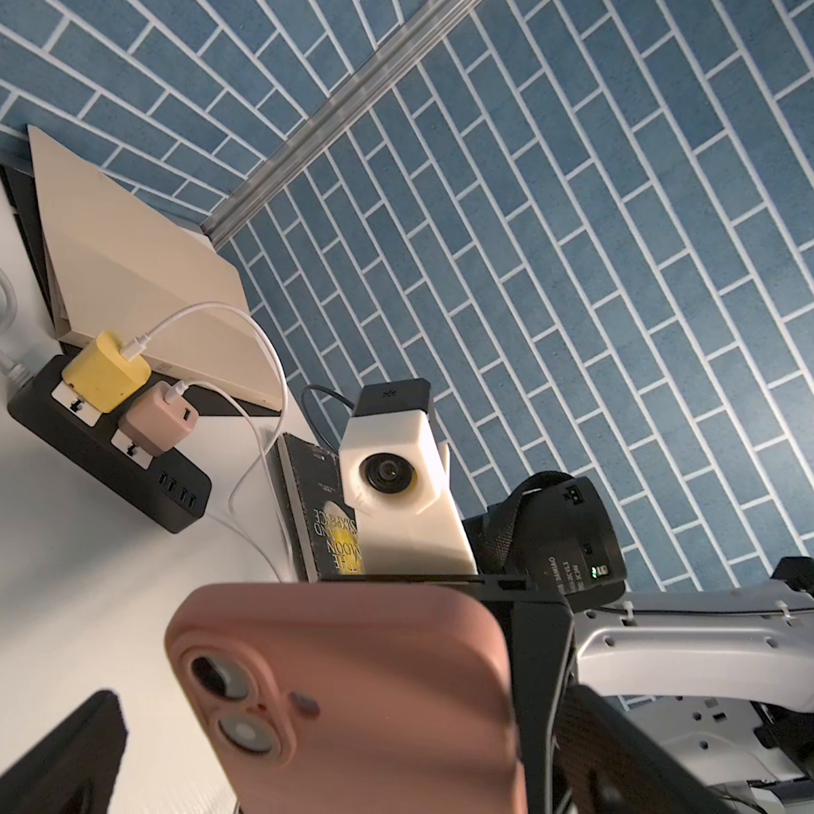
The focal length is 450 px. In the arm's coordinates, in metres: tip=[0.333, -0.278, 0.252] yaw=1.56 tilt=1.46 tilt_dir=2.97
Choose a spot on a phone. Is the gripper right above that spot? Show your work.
Phone: at (344, 685)
Spot straight below the gripper: (230, 736)
Gap right in the image ≈ -0.006 m (measured parallel to the ground, though from here the point appears right of the landing spot)
Gap up in the image ≈ -0.001 m
Image right, in the arm's axes = (cos(yaw), sin(yaw)) = (cos(1.56), sin(1.56)) = (0.011, 1.000)
Image up, in the arm's axes = (-sin(yaw), cos(yaw)) = (-1.000, 0.011)
Move = gap right × image right + gap up × image up = -0.006 × (0.011, 1.000) + (-0.001) × (-1.000, 0.011) = (0.001, -0.006) m
Target = tip + move = (0.333, -0.278) + (0.001, -0.006) = (0.334, -0.284) m
Length of the move = √(0.001² + (-0.006)²) = 0.006 m
Lined up (within 0.02 m)? 0.006 < 0.02, so yes
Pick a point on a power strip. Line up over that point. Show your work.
Power strip: at (163, 484)
Spot straight below the gripper: (230, 736)
Gap right in the image ≈ 0.039 m (measured parallel to the ground, though from here the point appears left of the landing spot)
Gap up in the image ≈ 0.222 m
Image right, in the arm's axes = (cos(yaw), sin(yaw)) = (cos(1.56), sin(1.56)) = (0.011, 1.000)
Image up, in the arm's axes = (-sin(yaw), cos(yaw)) = (-1.000, 0.011)
Move = gap right × image right + gap up × image up = 0.039 × (0.011, 1.000) + 0.222 × (-1.000, 0.011) = (-0.222, 0.041) m
Target = tip + move = (0.333, -0.278) + (-0.222, 0.041) = (0.111, -0.237) m
Length of the move = √((-0.222)² + 0.041²) = 0.226 m
Already lined up (within 0.02 m)? 0.226 ≥ 0.02, so no
